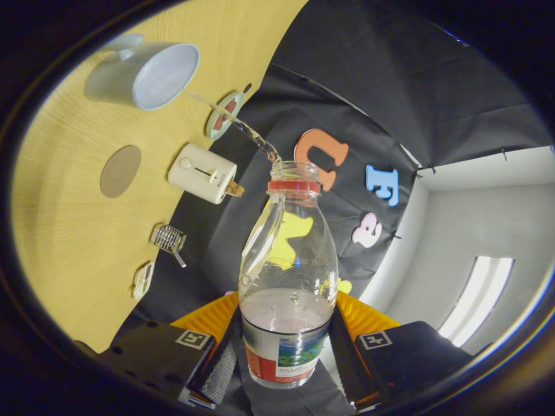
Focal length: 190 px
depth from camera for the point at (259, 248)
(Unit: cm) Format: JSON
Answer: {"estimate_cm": 9.7}
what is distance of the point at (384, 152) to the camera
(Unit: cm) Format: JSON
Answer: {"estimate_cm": 107.9}
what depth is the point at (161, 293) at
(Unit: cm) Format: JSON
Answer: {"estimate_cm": 76.1}
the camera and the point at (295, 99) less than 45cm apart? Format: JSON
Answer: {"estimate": false}
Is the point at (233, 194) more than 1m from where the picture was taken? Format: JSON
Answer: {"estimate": false}
